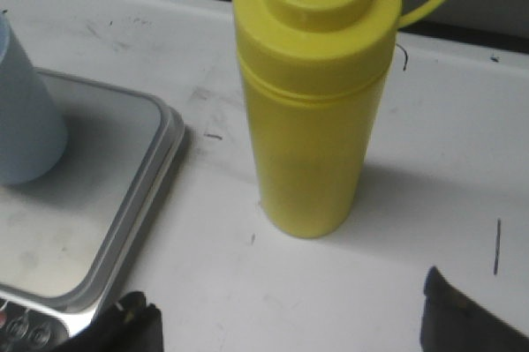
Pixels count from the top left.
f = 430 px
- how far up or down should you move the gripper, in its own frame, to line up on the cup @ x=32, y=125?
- up 25 mm
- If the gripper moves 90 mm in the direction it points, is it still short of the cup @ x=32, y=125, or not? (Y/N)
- Y
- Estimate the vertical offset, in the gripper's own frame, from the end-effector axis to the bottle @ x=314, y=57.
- up 65 mm
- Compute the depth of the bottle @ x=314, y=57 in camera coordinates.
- about 146 mm
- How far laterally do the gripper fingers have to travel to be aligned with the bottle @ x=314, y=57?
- right 8 mm
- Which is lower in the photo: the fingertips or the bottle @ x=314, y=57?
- the fingertips
